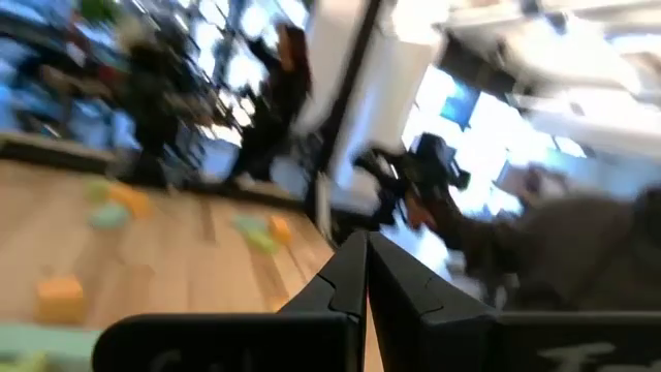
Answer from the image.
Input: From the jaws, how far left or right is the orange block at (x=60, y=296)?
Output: About 0.261 m left, I think.
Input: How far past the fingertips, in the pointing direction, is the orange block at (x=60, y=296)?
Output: 0.154 m.
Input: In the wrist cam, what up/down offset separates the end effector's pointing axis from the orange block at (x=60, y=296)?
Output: 0.140 m down relative to the gripper axis.
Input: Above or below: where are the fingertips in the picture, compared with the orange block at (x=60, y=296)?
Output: The fingertips appear above the orange block at (x=60, y=296) in the picture.
